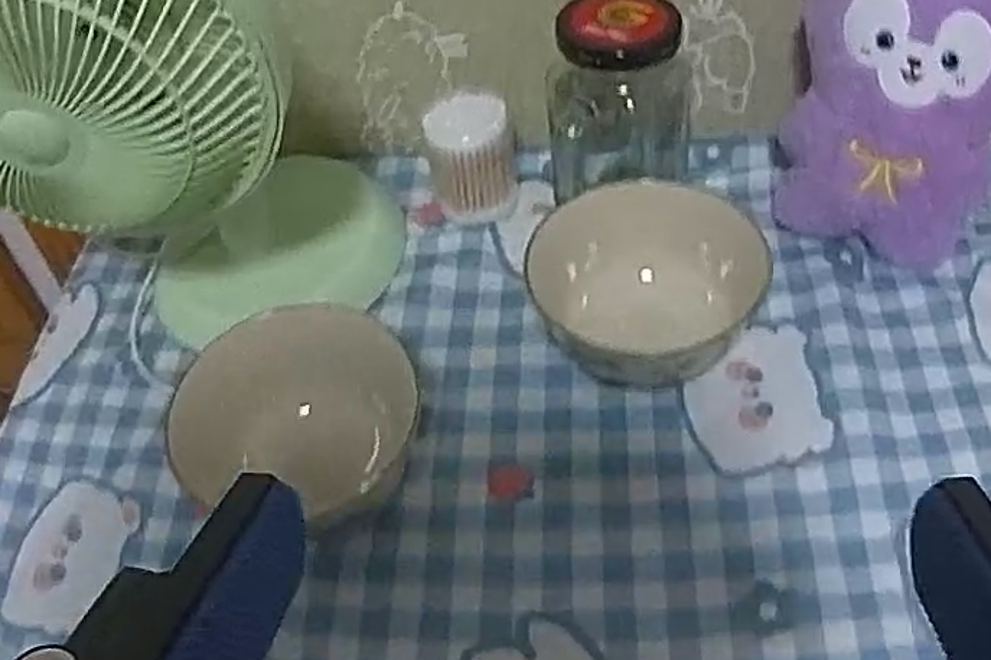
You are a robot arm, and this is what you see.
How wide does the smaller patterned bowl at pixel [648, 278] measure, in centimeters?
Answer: 11.8 centimeters
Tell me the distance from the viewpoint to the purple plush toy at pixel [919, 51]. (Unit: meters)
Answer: 0.473 meters
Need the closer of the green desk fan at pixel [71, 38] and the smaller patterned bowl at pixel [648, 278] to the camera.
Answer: the green desk fan
